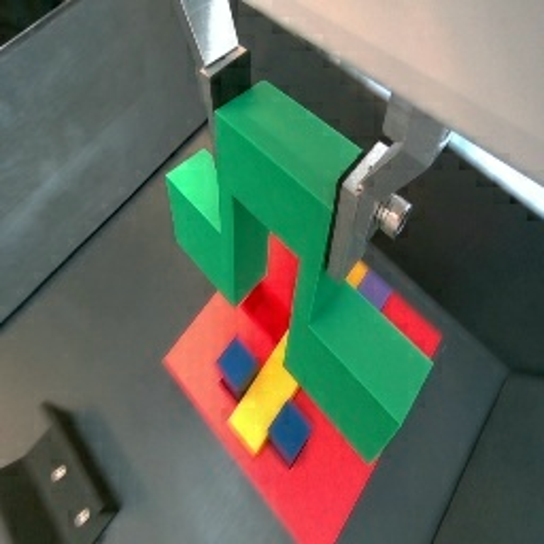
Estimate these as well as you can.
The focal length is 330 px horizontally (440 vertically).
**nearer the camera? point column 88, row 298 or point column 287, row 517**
point column 287, row 517

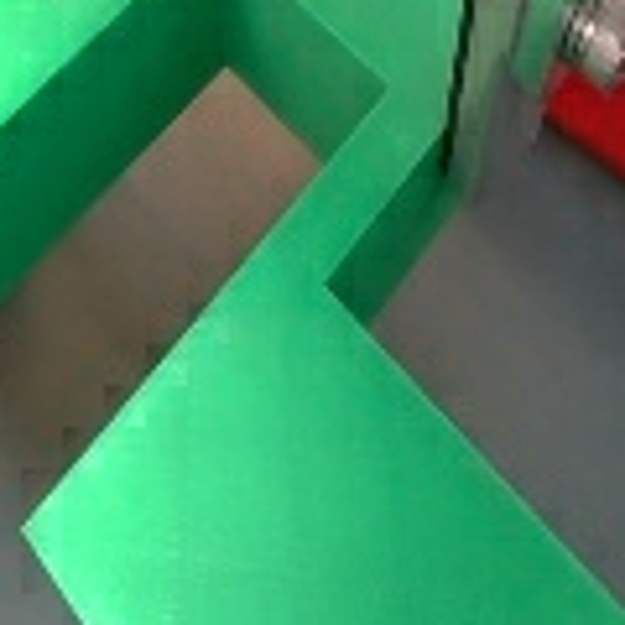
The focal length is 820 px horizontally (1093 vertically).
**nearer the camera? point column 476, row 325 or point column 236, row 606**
point column 236, row 606

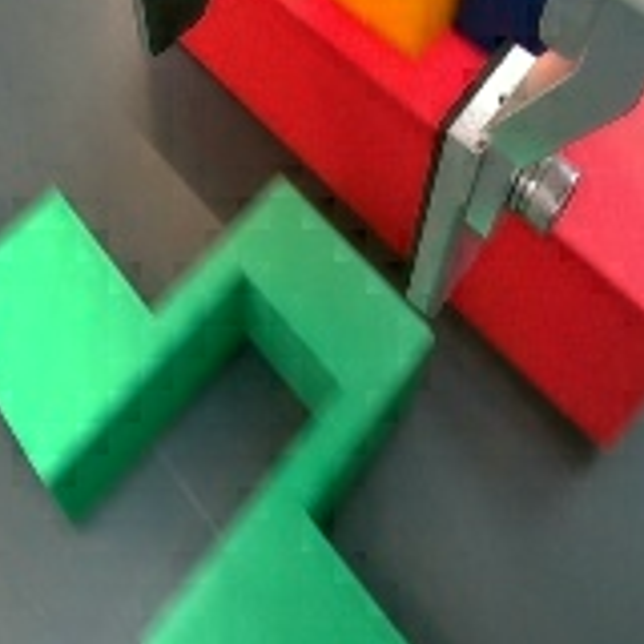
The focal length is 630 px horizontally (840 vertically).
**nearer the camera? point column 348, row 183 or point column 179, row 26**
point column 179, row 26

